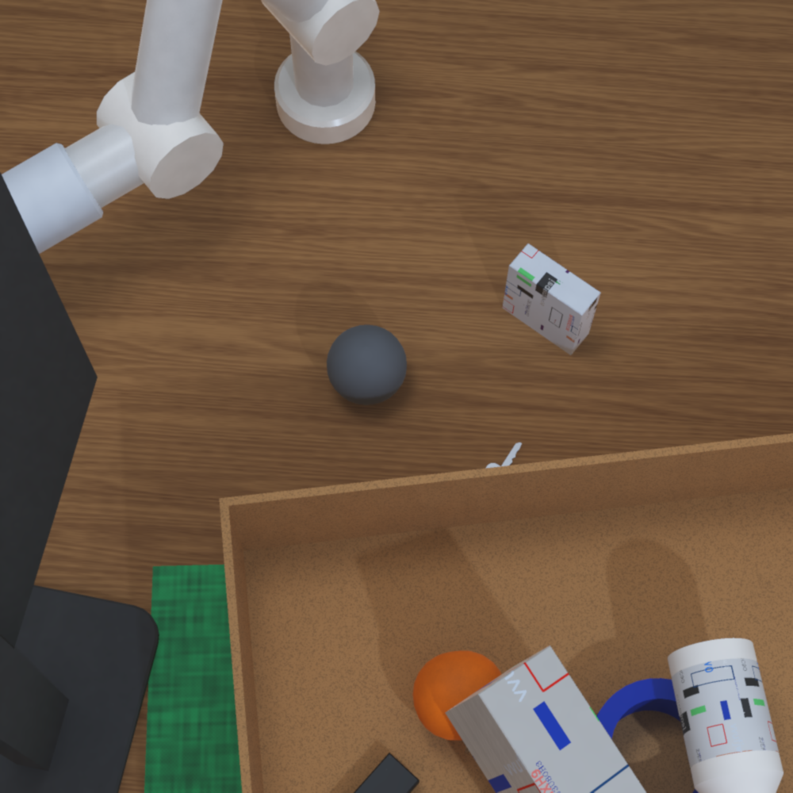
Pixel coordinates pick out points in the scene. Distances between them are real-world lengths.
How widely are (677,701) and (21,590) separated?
47.8 centimetres

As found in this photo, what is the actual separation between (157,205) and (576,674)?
0.55 meters

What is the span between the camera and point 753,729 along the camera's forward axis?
101.5cm

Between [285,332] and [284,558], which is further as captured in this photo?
[285,332]

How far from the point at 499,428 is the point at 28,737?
1.479 ft

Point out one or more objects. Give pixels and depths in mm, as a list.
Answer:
- ball (366, 365): 1176 mm

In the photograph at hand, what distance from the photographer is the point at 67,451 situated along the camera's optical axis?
1090 millimetres

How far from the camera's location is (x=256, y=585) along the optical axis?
116.7 cm

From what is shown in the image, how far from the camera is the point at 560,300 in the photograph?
3.873 feet

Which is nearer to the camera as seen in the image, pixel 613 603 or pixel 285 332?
pixel 613 603

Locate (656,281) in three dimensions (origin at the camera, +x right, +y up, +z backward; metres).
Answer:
(0.228, 0.101, -1.277)

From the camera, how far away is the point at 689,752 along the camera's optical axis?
103.4cm

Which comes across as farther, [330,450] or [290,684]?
[330,450]

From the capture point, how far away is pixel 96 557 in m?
1.18

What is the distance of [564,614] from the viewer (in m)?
1.16

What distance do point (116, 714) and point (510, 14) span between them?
737 millimetres

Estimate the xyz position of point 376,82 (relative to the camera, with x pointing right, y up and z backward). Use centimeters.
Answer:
(-1.9, 29.2, -135.5)

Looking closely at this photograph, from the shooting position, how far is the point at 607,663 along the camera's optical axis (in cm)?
114.4
